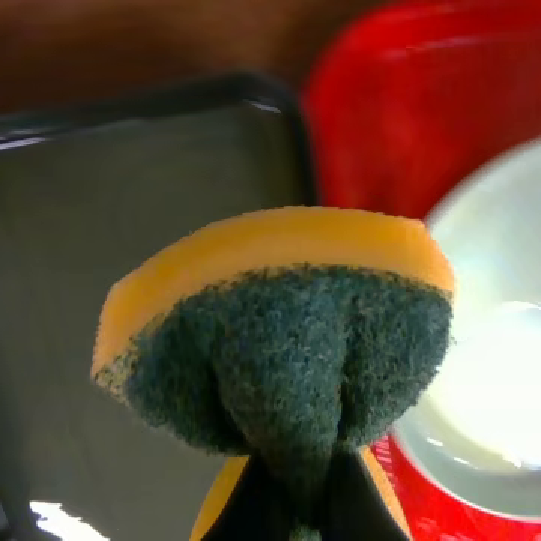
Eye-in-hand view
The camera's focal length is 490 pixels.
How wide is the sponge where the fingers would close on it? Give it in cm.
Answer:
about 4.3 cm
